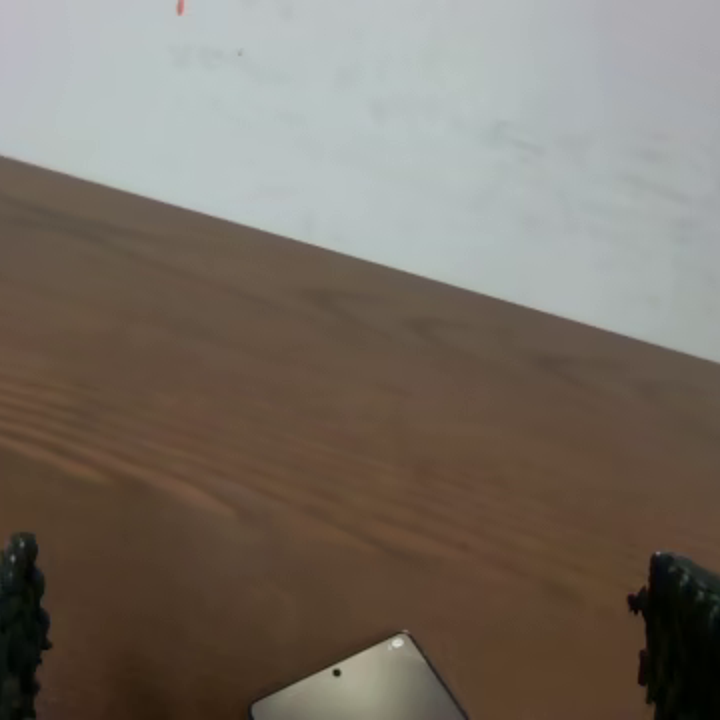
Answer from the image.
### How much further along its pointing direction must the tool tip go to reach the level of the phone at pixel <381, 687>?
9.9 centimetres.

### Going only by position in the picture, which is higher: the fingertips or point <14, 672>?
The fingertips.

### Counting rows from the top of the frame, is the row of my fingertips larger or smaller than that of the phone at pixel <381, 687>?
Smaller.

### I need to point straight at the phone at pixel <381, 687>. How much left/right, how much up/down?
Right by 0.8 centimetres; down by 15.3 centimetres.

